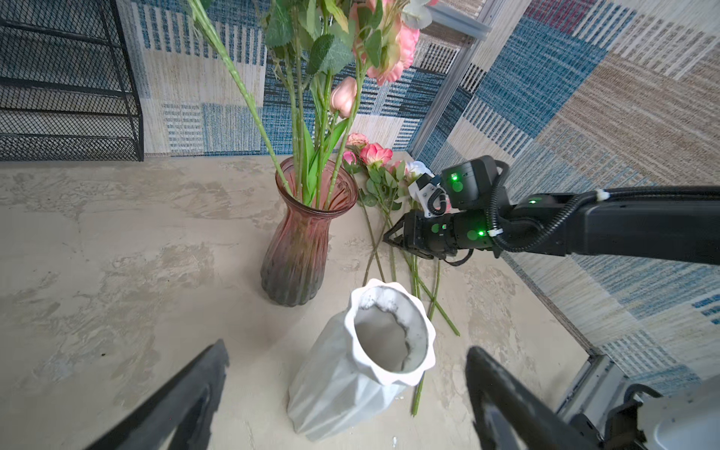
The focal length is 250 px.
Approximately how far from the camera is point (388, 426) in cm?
34.9

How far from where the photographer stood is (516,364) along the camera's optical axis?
480mm

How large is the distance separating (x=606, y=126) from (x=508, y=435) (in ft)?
2.306

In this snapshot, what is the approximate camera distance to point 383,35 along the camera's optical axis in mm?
246

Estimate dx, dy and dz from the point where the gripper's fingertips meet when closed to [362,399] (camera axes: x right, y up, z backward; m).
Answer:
(0.013, -0.075, -0.091)

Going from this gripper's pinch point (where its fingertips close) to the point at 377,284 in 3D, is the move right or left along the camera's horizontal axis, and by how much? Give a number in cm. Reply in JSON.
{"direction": "right", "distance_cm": 2.5}

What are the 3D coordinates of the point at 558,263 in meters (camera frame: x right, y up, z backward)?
(0.530, -0.108, -0.626)

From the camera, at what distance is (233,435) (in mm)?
295

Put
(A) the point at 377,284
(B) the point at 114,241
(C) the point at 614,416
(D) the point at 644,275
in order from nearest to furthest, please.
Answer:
(A) the point at 377,284
(C) the point at 614,416
(B) the point at 114,241
(D) the point at 644,275

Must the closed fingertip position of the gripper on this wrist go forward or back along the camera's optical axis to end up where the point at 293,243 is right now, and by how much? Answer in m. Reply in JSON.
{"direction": "forward", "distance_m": 0.237}

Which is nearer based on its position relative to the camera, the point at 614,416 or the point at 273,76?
the point at 614,416

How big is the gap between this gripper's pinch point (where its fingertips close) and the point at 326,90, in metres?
0.251

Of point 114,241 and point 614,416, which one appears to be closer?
point 614,416

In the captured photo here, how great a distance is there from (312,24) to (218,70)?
1.294 ft

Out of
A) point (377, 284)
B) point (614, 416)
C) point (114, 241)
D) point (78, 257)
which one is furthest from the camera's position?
point (114, 241)

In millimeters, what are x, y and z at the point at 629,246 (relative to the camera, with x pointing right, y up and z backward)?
(290, -27, -257)

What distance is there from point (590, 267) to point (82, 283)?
3.121ft

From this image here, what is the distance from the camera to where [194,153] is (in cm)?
59.0

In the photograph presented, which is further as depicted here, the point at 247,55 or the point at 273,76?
the point at 273,76

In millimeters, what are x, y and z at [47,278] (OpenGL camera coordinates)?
(-399, -77, -337)

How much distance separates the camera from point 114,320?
330mm

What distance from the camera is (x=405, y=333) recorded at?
0.669ft

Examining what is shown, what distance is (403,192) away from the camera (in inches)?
28.21

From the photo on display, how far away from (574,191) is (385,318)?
24.85 inches

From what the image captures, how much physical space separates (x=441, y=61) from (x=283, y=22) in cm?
70.6

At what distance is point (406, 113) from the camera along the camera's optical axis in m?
0.820

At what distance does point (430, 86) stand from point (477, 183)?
0.557 m
